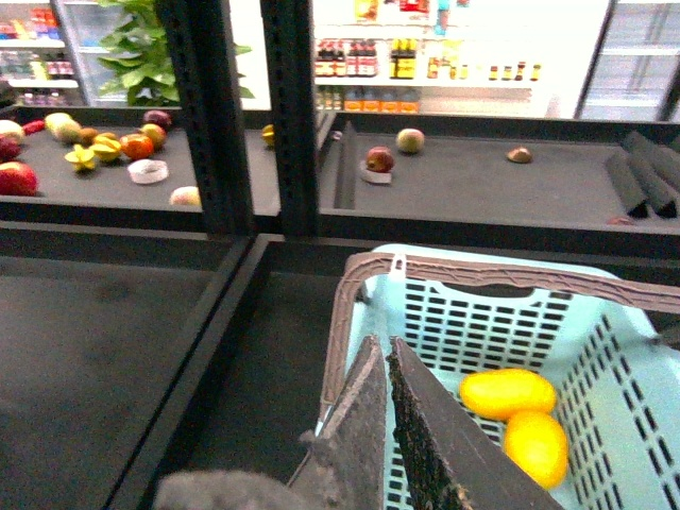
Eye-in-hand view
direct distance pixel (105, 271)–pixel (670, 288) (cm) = 84.4
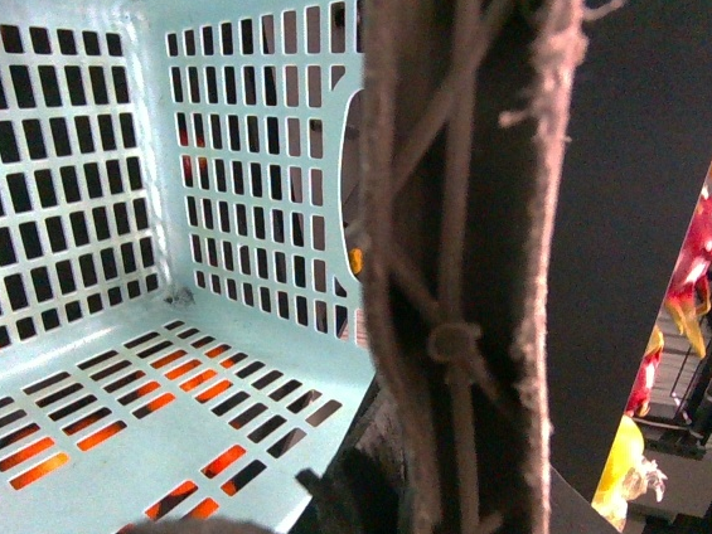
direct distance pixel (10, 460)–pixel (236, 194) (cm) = 18.5
